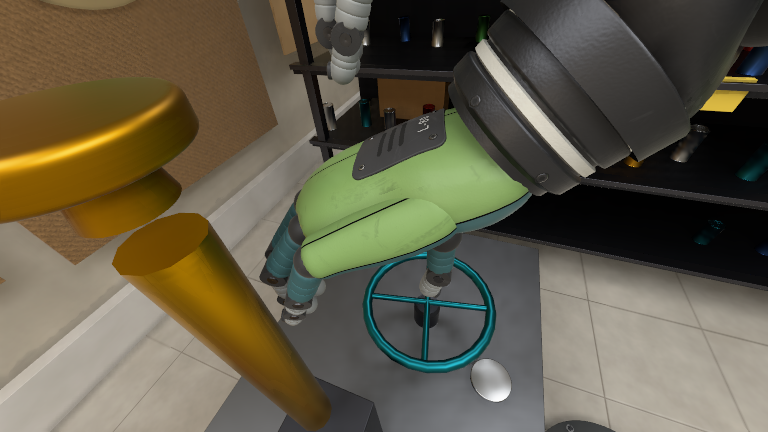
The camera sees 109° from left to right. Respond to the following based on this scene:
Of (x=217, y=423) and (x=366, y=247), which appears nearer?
(x=366, y=247)

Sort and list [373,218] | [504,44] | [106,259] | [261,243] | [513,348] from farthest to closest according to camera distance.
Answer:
[261,243]
[106,259]
[513,348]
[373,218]
[504,44]

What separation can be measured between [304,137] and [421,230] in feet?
9.030

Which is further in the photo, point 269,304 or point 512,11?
point 269,304

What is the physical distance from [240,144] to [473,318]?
70.43 inches

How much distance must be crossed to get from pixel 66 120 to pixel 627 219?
7.013ft

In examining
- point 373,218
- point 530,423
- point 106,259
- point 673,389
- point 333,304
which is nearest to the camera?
point 373,218

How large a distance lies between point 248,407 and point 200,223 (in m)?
0.606

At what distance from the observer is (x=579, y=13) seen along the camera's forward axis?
0.198ft

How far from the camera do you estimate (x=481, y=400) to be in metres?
0.538

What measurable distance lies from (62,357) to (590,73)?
199.6 centimetres

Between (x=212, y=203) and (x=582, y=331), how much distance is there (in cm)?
236.9

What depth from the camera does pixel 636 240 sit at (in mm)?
1482

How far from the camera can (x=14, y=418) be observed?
1.124 m

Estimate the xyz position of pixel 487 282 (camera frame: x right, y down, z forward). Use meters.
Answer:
(0.275, 0.176, 0.731)

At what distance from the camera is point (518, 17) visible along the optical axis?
0.075 meters

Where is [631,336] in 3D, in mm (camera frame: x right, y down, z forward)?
(1248, 608, 1389)

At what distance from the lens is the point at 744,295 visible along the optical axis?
1511 mm

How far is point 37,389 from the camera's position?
3.843ft

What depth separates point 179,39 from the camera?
1.359 m

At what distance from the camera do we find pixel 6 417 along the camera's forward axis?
3.615 feet

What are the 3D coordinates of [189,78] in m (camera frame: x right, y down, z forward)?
(-1.015, -0.718, 1.438)

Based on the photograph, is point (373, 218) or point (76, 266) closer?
point (373, 218)
